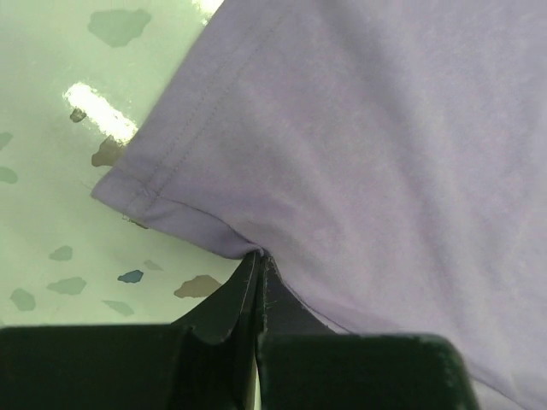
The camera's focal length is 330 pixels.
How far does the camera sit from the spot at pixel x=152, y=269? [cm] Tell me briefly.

Roughly 15.3 centimeters.

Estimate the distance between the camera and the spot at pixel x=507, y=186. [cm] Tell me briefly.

Approximately 17.7 centimeters.

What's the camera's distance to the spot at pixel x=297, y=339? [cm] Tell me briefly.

It's roughly 3.3 centimeters from the lens.

